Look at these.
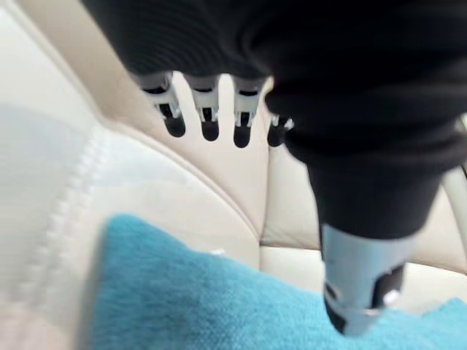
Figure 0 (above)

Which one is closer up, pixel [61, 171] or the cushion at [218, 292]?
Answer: pixel [61, 171]
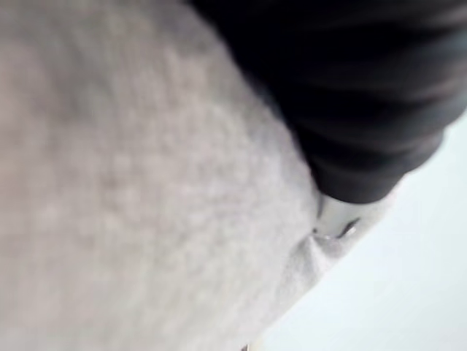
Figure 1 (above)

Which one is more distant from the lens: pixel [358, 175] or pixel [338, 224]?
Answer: pixel [338, 224]
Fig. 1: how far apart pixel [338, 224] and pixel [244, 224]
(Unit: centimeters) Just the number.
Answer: 4.1
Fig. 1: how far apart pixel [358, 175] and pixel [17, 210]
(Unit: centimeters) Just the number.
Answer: 11.6
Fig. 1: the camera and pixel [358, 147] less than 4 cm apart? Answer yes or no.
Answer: No.
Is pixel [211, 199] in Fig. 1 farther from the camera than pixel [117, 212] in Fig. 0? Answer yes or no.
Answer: No.
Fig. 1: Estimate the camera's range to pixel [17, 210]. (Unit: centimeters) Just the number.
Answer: 7.7
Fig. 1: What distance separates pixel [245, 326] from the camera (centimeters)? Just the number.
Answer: 11.1
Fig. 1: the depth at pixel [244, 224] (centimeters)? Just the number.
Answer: 7.5
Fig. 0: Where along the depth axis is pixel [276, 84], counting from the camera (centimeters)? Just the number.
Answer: 5.6
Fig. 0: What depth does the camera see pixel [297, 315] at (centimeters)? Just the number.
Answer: 14.0
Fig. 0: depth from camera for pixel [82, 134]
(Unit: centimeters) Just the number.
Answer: 10.6
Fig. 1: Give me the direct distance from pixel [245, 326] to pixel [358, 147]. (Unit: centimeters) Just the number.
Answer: 9.9
